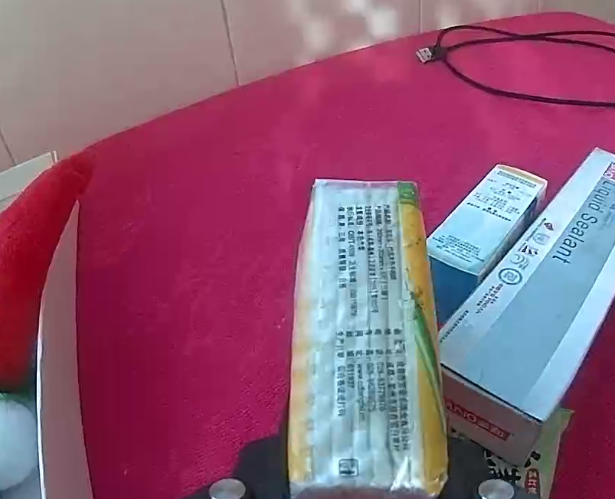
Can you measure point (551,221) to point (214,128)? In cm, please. 23.9cm
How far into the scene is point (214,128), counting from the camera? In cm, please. 32.7cm
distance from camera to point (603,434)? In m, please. 0.136m
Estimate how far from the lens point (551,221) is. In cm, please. 16.9cm
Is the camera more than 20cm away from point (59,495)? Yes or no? no
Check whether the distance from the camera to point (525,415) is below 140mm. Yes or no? yes
